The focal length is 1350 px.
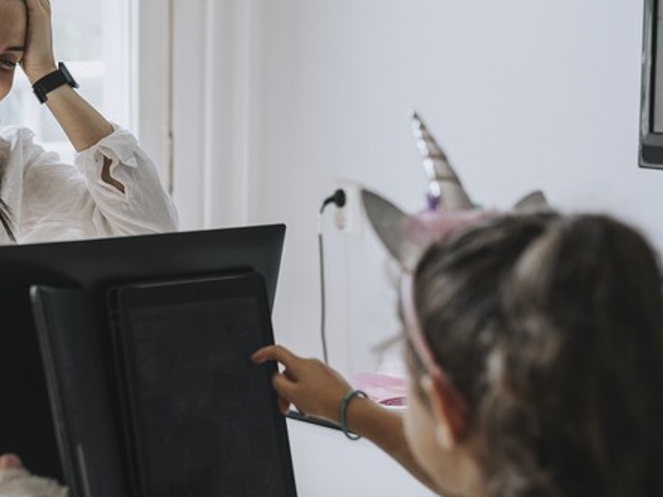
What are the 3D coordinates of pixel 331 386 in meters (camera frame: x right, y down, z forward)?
(0.00, 0.14, 1.32)

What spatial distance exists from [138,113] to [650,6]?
47.8 inches

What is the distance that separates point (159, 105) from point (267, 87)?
0.23 metres

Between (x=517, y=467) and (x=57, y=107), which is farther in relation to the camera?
(x=57, y=107)

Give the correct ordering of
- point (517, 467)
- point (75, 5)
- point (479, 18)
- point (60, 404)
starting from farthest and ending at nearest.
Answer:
1. point (75, 5)
2. point (479, 18)
3. point (60, 404)
4. point (517, 467)

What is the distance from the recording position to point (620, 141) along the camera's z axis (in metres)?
2.05

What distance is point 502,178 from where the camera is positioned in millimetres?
2254

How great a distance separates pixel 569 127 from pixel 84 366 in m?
1.16

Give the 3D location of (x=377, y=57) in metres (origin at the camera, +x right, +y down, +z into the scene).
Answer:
(0.09, -0.35, 2.50)

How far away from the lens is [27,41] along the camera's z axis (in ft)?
6.18

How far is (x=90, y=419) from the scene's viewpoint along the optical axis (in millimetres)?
1160

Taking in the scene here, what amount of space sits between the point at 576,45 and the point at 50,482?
1254 millimetres

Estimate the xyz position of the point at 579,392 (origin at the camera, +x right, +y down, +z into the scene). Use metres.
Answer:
(0.15, 0.09, 0.83)

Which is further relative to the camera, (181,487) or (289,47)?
(289,47)

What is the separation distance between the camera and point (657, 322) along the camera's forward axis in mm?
861

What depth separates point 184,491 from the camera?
1228 millimetres

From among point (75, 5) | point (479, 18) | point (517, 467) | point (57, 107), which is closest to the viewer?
point (517, 467)

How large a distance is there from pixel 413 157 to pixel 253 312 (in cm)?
118

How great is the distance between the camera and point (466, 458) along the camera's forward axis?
930mm

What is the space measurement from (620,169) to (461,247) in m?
1.20

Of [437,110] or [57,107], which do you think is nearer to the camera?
[57,107]

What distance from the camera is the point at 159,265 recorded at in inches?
50.2

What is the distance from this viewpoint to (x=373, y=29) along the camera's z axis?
98.8 inches
